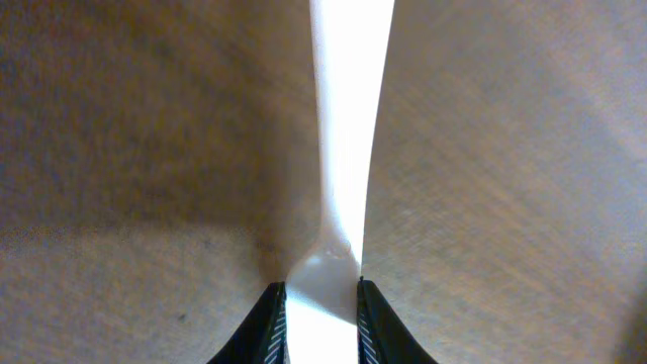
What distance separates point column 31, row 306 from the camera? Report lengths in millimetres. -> Somewhere near 93 millimetres.
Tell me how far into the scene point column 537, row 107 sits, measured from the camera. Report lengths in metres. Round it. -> It's 0.17 metres away.
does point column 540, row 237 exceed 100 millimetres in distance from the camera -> yes
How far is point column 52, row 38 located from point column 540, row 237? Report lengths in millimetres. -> Around 220 millimetres.
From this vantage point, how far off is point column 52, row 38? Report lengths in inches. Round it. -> 4 inches or so.
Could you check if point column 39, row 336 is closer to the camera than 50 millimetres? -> no
